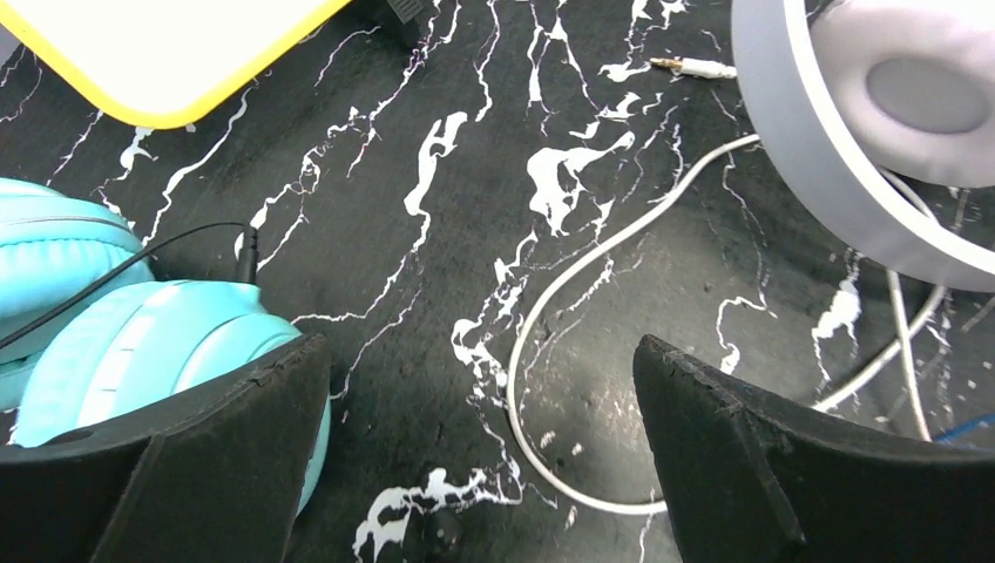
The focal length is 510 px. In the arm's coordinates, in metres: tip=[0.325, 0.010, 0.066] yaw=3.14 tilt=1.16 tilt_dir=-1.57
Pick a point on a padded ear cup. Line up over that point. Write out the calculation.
Padded ear cup: pixel (167, 333)
Where the gripper would land: (482, 368)
Error right in the image: about -0.081 m
Error up in the image: about 0.000 m
Image right, in the arm's axes = (cos(yaw), sin(yaw)) = (cos(3.14), sin(3.14)) = (-1.000, 0.002)
Image up, in the arm's axes = (-sin(yaw), cos(yaw)) = (-0.002, -1.000)
Move = error right * image right + error up * image up = -0.081 * (-1.000, 0.002) + 0.000 * (-0.002, -1.000) = (0.081, 0.000) m
Goal = tip + move = (0.325, 0.010) + (0.081, 0.000) = (0.406, 0.010) m
Distance to move = sqrt(0.081^2 + 0.000^2) = 0.081 m
Lined up before moving (within 0.02 m)? 0.081 >= 0.02, so no
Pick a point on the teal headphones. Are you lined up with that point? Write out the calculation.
Teal headphones: pixel (115, 337)
Where the gripper would land: (482, 368)
Error right in the image: about -0.093 m
Error up in the image: about -0.001 m
Image right, in the arm's axes = (cos(yaw), sin(yaw)) = (cos(3.14), sin(3.14)) = (-1.000, 0.002)
Image up, in the arm's axes = (-sin(yaw), cos(yaw)) = (-0.002, -1.000)
Move = error right * image right + error up * image up = -0.093 * (-1.000, 0.002) + (-0.001) * (-0.002, -1.000) = (0.093, 0.001) m
Goal = tip + move = (0.325, 0.010) + (0.093, 0.001) = (0.418, 0.011) m
Distance to move = sqrt(0.093^2 + 0.001^2) = 0.093 m
Lined up (within 0.02 m)? 0.093 >= 0.02, so no
